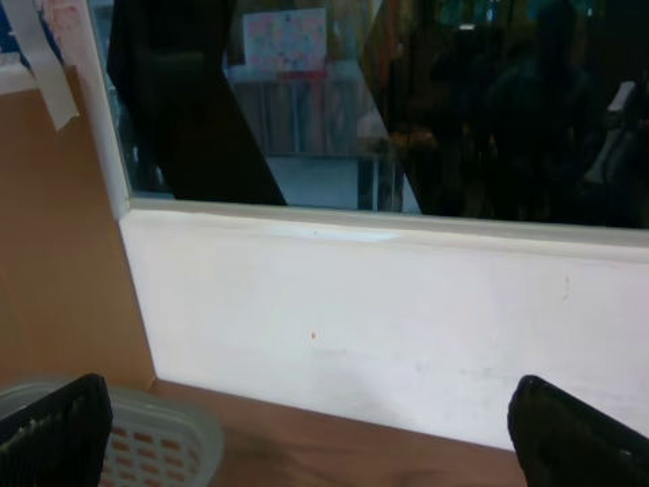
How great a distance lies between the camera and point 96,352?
722 mm

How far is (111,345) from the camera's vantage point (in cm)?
75.7

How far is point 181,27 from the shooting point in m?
0.645

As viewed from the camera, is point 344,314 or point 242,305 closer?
point 344,314

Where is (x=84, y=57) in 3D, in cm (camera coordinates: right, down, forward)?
(-36.9, -28.5, 65.3)

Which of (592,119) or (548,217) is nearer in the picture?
(592,119)

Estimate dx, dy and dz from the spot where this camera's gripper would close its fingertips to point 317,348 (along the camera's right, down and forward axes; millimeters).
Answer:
(-8, 144, 652)

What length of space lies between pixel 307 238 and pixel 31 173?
396 mm

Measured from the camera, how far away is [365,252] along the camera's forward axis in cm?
65.4

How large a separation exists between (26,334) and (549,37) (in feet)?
2.576

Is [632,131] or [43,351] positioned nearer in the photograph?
[632,131]

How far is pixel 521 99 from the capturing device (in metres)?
0.568

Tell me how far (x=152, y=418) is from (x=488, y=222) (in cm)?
49.8

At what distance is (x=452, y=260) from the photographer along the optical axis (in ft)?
2.043

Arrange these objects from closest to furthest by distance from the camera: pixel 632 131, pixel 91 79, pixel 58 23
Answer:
pixel 632 131, pixel 58 23, pixel 91 79

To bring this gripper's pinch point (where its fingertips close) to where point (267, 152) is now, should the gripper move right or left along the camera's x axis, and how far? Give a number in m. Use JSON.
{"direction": "left", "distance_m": 0.086}

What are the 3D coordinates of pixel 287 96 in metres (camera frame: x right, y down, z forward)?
(-0.055, -0.216, 0.644)

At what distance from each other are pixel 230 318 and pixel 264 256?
0.150m

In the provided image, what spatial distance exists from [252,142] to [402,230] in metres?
0.270

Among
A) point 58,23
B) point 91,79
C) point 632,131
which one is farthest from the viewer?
point 91,79

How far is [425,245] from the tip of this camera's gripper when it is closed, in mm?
550

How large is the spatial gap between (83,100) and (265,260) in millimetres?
374

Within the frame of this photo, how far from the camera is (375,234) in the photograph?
0.641 m

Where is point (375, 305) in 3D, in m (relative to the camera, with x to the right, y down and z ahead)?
(0.077, 0.095, 0.683)

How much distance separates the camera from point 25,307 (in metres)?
0.587

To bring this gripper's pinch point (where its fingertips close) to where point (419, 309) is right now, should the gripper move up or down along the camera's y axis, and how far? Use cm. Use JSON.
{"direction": "down", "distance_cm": 6.5}

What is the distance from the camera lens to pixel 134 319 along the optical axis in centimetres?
81.2
